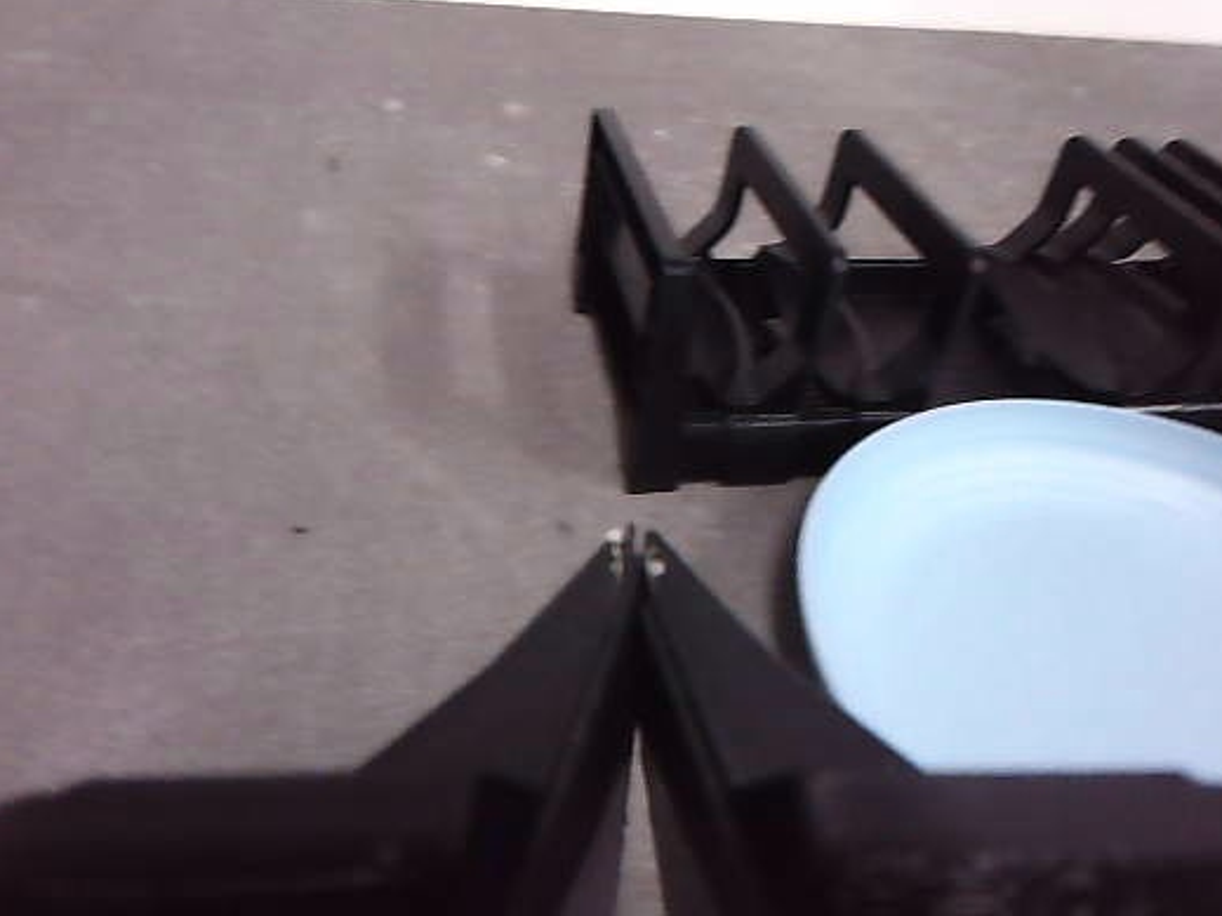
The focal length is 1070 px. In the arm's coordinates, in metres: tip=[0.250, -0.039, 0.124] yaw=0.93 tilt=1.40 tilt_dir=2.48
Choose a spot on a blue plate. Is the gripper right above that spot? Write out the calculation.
Blue plate: pixel (1088, 608)
Going straight down, the gripper lands: below the picture
Gap right in the picture ~ 0.146 m
Gap up in the picture ~ 0.126 m
Picture right, in the arm's axes = (cos(yaw), sin(yaw)) = (cos(0.93), sin(0.93)) = (0.598, 0.802)
Picture up, in the arm's axes = (-sin(yaw), cos(yaw)) = (-0.802, 0.598)
Move = gap right * picture right + gap up * picture up = 0.146 * (0.598, 0.802) + 0.126 * (-0.802, 0.598) = (-0.014, 0.192) m
New position = tip + move = (0.250, -0.039) + (-0.014, 0.192) = (0.236, 0.153) m
Length of the move = sqrt((-0.014)**2 + 0.192**2) = 0.193 m
Lined up (within 0.02 m)? 0.193 >= 0.02, so no
